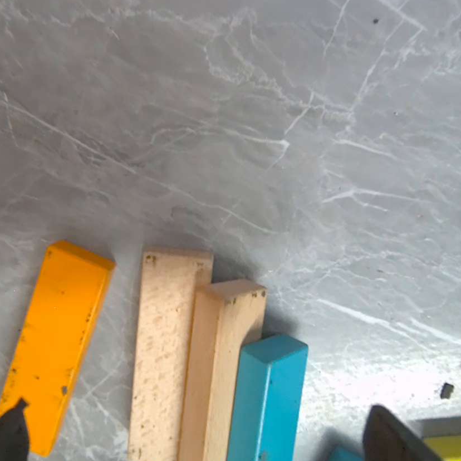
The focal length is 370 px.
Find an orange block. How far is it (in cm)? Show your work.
Position in the image: (57, 344)
Edges: (19, 338), (83, 358)
Span in the image = sqrt((83 - 19)**2 + (358 - 338)**2) = 67 px
Actual span ~ 2.9 cm
Distance = focal length * actual span / span in the image = 370 * 2.9 / 67 = 16.0 cm
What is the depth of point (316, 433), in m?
0.172
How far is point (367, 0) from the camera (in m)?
0.154
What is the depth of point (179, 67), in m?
0.161
